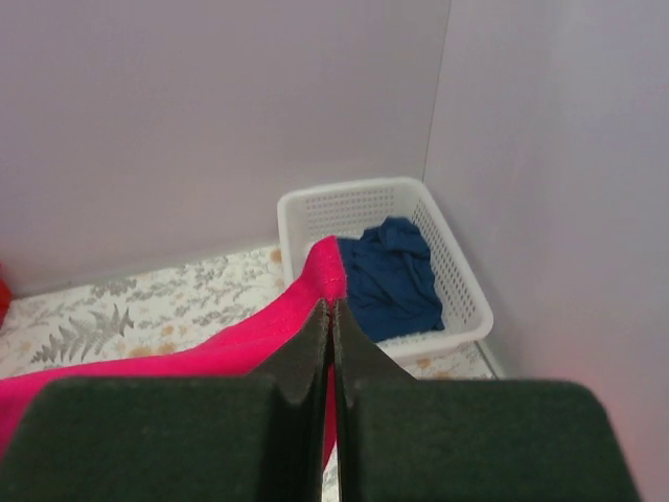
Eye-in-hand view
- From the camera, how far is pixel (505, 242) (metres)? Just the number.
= 0.569
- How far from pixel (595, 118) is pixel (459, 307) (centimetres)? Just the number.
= 30.5
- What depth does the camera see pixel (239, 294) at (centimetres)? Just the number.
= 70.8
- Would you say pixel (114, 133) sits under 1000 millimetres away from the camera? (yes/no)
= yes
